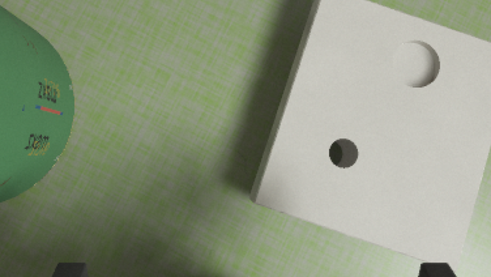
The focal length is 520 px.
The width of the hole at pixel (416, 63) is 0.02 m.
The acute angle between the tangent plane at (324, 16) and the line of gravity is 89 degrees.
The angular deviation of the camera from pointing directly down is 4 degrees.
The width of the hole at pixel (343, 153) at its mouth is 0.01 m.
